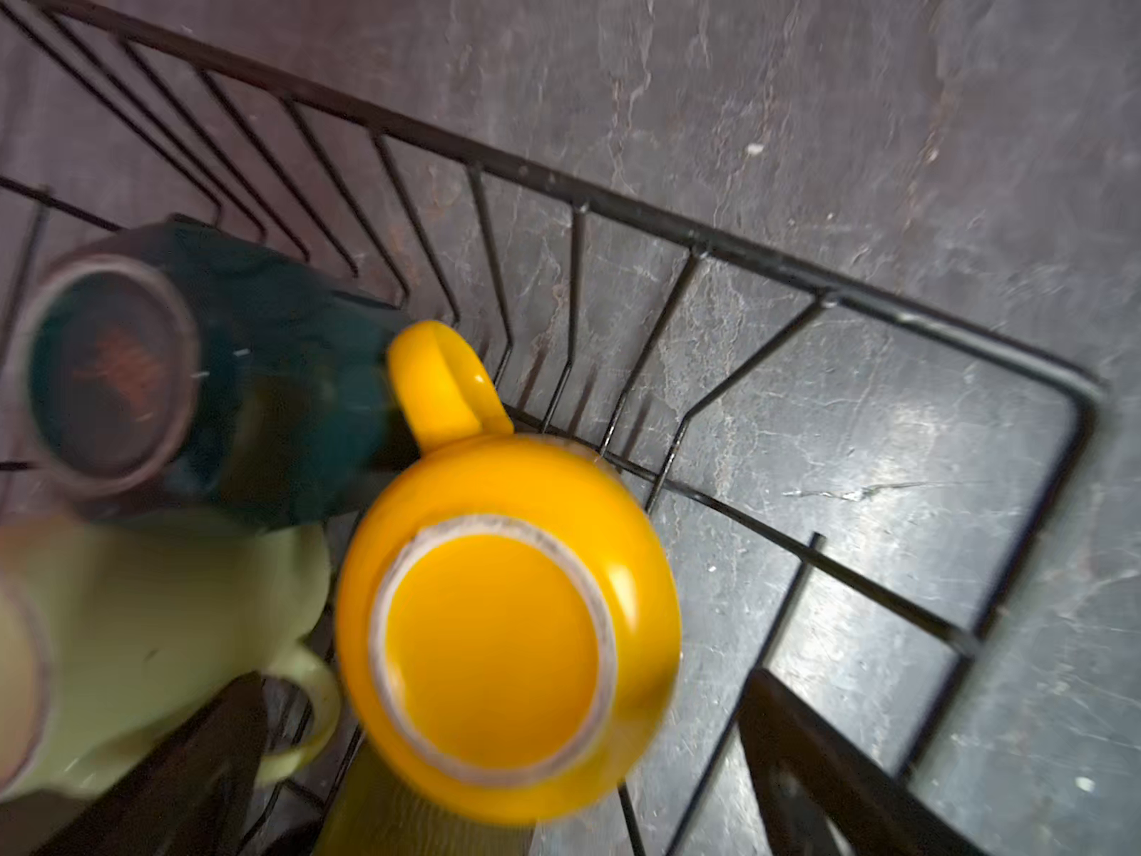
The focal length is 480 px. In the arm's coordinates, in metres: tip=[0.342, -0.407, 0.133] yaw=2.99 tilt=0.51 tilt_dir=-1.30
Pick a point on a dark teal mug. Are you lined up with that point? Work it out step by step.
Dark teal mug: at (236, 386)
Spot straight below the gripper: (505, 688)
Error right in the picture ≈ -0.055 m
Error up in the picture ≈ 0.057 m
Picture right, in the arm's axes = (cos(yaw), sin(yaw)) = (cos(2.99), sin(2.99)) = (-0.989, 0.151)
Picture up, in the arm's axes = (-sin(yaw), cos(yaw)) = (-0.151, -0.989)
Move = error right × picture right + error up × picture up = -0.055 × (-0.989, 0.151) + 0.057 × (-0.151, -0.989) = (0.046, -0.065) m
New position = tip + move = (0.342, -0.407) + (0.046, -0.065) = (0.388, -0.472) m
Length of the move = √(0.046² + (-0.065)²) = 0.080 m
Lined up (within 0.02 m)? 0.080 ≥ 0.02, so no
